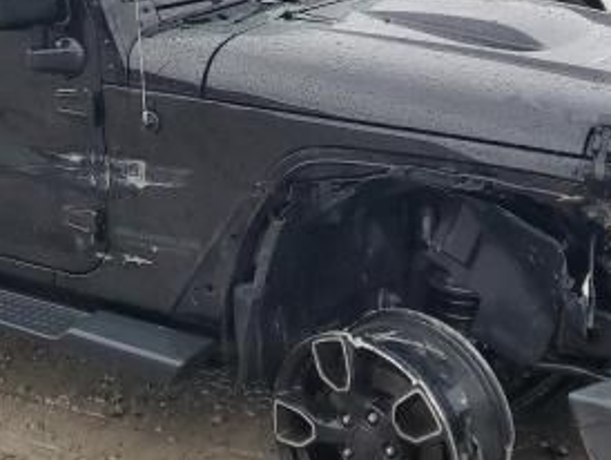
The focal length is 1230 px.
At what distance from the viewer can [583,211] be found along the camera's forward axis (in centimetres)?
298

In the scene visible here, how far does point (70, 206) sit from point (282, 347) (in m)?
0.79

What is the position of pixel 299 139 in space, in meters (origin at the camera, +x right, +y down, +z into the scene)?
(-0.02, -0.24, 3.25)

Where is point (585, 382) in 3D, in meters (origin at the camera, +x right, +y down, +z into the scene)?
(0.82, 0.45, 3.71)

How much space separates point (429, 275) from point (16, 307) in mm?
1331

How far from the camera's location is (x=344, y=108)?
3188mm

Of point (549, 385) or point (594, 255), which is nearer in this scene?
point (594, 255)

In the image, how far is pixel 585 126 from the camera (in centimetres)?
296

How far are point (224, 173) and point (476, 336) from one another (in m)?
0.84

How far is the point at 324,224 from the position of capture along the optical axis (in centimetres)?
349

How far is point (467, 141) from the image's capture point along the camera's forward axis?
3.04 m

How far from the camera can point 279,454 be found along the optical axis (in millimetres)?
3655

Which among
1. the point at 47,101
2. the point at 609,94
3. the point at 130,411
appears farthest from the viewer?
the point at 130,411

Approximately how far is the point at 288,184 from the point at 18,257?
1.09m

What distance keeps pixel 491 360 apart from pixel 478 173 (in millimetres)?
750

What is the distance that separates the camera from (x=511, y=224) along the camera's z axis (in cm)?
330

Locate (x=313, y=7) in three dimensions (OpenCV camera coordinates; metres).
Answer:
(0.02, -0.71, 3.90)

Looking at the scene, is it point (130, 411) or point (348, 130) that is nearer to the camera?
point (348, 130)

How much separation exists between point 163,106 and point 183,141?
116 millimetres

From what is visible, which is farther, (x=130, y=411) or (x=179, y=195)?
(x=130, y=411)

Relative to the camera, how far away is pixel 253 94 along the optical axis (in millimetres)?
3312

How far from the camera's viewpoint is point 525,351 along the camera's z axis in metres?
3.39

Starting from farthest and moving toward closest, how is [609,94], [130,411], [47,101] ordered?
[130,411] → [47,101] → [609,94]
